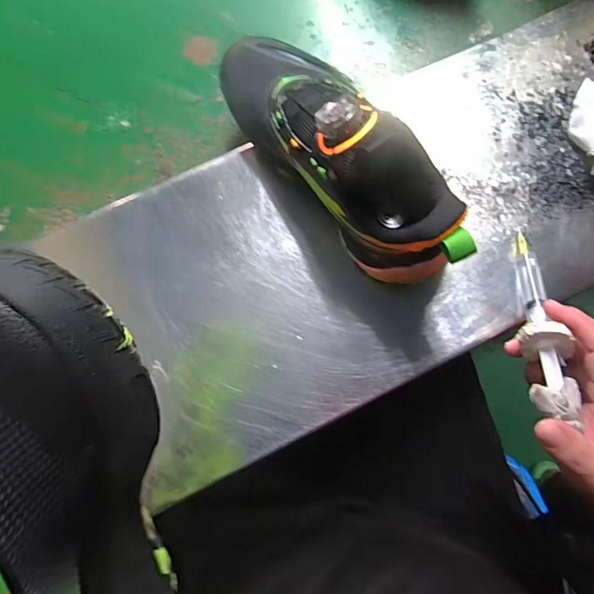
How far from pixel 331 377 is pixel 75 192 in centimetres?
28.9

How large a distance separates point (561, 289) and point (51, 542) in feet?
1.171

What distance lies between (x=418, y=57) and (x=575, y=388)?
1.077ft

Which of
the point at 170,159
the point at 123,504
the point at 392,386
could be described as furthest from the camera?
the point at 170,159

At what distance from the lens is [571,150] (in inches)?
13.55

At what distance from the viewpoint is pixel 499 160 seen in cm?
35.2

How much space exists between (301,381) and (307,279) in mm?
80

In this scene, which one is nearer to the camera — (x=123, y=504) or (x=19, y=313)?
(x=19, y=313)

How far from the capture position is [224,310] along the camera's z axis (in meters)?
0.362

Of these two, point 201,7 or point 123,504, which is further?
point 201,7

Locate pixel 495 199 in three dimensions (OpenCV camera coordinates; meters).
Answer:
(0.171, -0.084, 0.349)

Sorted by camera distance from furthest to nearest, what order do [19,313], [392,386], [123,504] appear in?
[392,386]
[123,504]
[19,313]

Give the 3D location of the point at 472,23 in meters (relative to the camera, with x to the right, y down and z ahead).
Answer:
(0.178, -0.277, 0.394)

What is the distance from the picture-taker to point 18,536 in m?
0.175

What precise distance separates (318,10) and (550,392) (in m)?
0.405

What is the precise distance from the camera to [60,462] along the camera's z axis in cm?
17.6

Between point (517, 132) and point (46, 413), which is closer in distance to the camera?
point (46, 413)

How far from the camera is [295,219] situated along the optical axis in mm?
364

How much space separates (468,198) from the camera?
352 mm

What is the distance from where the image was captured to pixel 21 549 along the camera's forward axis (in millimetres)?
176

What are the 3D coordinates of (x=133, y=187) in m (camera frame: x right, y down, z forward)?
(-0.149, -0.106, 0.420)

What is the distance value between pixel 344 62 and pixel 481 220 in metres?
0.206

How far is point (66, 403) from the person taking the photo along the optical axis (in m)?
0.167
